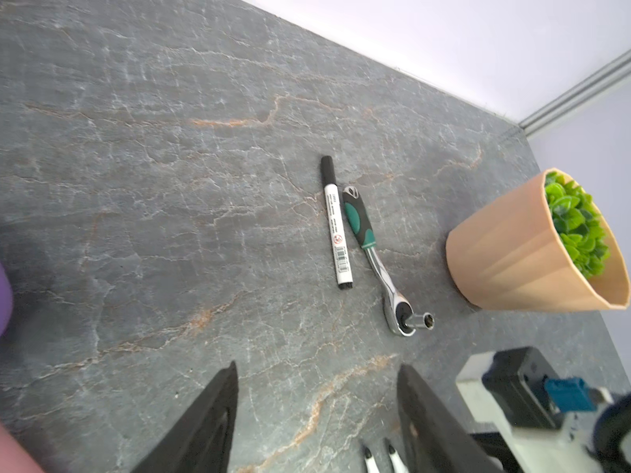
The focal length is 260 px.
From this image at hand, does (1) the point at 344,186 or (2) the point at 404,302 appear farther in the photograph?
(1) the point at 344,186

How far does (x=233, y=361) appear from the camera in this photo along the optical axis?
198 mm

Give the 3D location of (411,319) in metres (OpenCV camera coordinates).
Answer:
(0.091, 0.074, 0.258)

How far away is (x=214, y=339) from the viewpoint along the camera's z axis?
197 mm

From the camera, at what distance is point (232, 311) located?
0.209 meters

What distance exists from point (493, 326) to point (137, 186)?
1.383 feet

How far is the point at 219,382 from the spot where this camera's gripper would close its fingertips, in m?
0.031

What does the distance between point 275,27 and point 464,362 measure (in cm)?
45.0

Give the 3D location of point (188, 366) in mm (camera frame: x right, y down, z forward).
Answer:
(-88, 84, 184)

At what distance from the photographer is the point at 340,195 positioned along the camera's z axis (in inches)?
11.81

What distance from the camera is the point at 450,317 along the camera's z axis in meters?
0.317

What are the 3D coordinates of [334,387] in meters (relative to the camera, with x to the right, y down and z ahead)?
(0.016, 0.119, 0.227)

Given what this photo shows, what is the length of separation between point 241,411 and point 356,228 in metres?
0.180

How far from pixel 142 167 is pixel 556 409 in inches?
12.26

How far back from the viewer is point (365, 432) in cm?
22.6

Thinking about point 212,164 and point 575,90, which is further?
point 575,90

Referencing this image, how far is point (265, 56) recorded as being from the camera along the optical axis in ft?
1.040

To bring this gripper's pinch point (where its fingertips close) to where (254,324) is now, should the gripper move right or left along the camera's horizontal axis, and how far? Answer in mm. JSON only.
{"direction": "left", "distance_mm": 47}

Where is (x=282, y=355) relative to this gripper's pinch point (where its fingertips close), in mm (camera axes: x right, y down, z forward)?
(-25, 40, 120)

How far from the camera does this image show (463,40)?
1.480ft

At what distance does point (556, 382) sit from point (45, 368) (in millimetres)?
289

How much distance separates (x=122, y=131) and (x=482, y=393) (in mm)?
315

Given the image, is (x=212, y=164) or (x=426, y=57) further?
(x=426, y=57)

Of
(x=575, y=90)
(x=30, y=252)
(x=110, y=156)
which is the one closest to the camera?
(x=30, y=252)

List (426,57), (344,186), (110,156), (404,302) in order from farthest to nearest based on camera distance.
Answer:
1. (426,57)
2. (344,186)
3. (404,302)
4. (110,156)

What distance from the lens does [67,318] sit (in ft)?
0.534

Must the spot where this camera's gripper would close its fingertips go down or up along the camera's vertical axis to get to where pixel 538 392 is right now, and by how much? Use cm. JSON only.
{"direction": "down", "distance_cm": 3.0}
